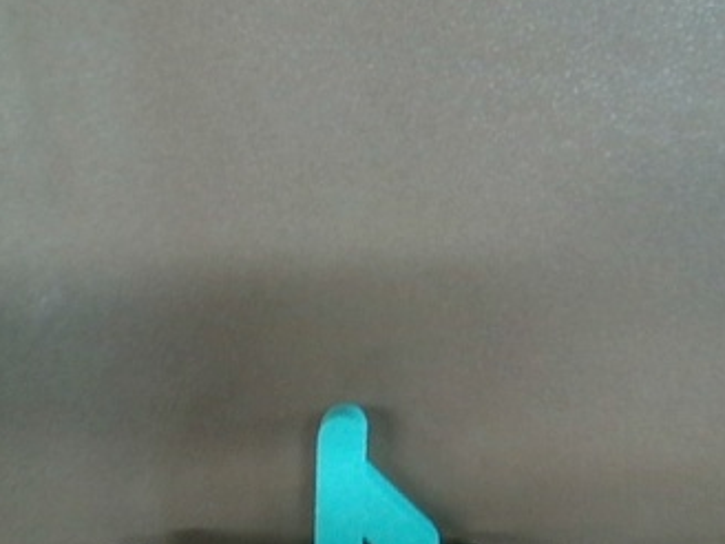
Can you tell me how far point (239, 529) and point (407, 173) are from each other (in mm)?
73

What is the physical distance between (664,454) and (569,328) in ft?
0.09

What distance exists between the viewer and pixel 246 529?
0.16m

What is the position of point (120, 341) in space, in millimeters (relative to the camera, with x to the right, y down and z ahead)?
(-45, 13, 158)

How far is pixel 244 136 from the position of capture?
0.502ft

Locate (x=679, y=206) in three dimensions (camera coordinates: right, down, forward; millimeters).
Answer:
(55, -11, 150)

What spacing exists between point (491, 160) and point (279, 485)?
2.79 inches

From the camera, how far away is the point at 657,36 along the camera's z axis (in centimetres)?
14.8

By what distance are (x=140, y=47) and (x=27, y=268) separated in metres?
0.05

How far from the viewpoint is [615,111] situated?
0.15 metres

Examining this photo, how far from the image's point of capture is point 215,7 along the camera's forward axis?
15.1 cm

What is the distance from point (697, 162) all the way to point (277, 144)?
0.07m

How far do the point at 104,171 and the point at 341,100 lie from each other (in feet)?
0.15

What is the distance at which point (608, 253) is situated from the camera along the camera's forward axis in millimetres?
152

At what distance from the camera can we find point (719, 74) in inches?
5.81

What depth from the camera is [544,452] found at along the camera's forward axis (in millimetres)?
156

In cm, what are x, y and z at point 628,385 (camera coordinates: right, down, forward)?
(4.8, 2.0, 15.4)

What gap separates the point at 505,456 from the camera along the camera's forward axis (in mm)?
156
